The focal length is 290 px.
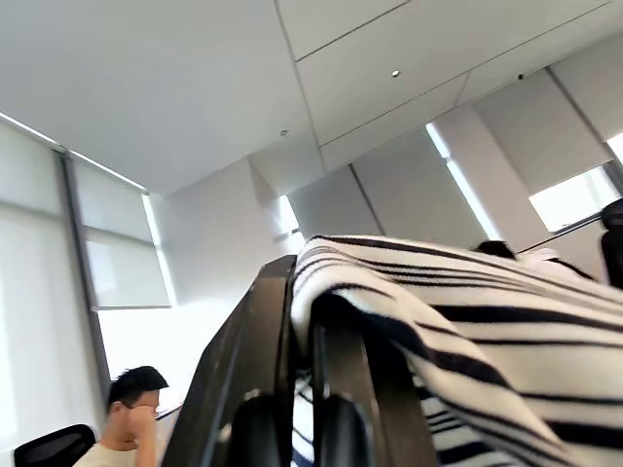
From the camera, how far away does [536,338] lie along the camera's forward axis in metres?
0.082

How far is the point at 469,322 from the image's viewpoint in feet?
0.271

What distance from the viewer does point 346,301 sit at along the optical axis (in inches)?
2.56

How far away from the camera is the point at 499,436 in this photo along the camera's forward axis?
64mm

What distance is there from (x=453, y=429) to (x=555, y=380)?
1.23 inches

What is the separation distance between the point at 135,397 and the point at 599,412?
1.301 m

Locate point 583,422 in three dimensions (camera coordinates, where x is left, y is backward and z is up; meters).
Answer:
(-0.069, -0.074, -0.044)

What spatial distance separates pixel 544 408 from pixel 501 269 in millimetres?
41

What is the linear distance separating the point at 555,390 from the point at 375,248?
0.061m

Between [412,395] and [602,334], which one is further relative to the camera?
[602,334]

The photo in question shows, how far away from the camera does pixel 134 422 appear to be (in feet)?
3.310

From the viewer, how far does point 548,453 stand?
64 mm

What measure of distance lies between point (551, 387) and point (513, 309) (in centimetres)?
2.1

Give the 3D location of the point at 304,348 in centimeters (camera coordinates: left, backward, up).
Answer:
(0.2, -6.7, -2.2)

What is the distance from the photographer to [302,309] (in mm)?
66

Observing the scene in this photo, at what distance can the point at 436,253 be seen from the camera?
97mm

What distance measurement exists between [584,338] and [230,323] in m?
0.096

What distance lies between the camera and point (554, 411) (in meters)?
0.076

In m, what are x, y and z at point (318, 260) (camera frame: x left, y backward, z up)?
(-0.001, -0.076, -0.003)

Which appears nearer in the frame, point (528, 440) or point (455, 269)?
point (528, 440)
